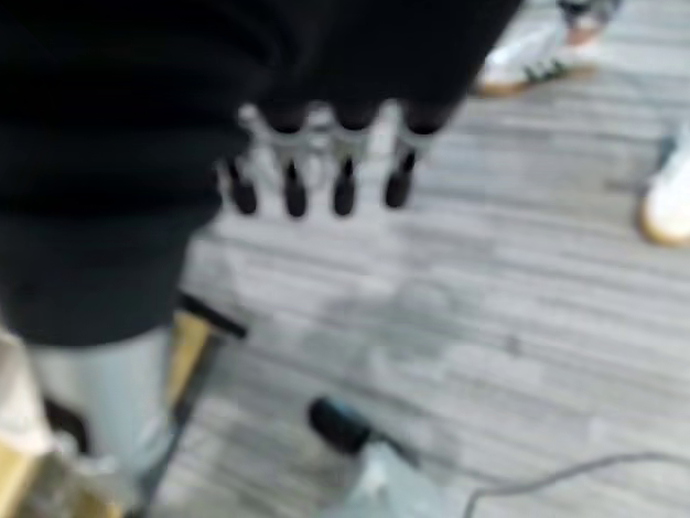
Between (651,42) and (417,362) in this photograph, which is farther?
(651,42)

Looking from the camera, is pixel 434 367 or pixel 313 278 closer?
pixel 434 367

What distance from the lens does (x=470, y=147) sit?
2.595 feet

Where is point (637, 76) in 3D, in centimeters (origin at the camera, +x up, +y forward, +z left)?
(38.8, 78.6, -62.3)

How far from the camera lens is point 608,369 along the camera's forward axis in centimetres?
55.9

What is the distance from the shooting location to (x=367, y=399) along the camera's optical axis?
1.999 ft

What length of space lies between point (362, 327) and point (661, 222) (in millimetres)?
534

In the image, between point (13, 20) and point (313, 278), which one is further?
point (313, 278)

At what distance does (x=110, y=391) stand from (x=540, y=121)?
889mm

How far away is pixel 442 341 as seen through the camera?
24.68 inches

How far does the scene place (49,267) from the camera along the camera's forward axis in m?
0.128

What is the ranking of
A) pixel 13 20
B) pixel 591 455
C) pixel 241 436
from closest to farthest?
pixel 13 20, pixel 591 455, pixel 241 436

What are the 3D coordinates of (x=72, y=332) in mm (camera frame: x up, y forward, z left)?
(-34, 154, 126)

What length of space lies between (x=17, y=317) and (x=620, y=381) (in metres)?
0.714

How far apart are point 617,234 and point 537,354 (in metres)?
0.267

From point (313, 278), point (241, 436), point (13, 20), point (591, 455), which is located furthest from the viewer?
point (313, 278)

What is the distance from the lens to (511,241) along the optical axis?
26.76 inches

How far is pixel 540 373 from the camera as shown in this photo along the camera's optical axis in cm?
57.5

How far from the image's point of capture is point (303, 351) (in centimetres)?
66.8

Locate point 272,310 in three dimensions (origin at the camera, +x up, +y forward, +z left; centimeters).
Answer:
(-10.8, 71.8, 15.2)

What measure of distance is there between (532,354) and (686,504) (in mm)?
266

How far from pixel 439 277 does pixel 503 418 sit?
0.259m

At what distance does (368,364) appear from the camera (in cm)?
63.4
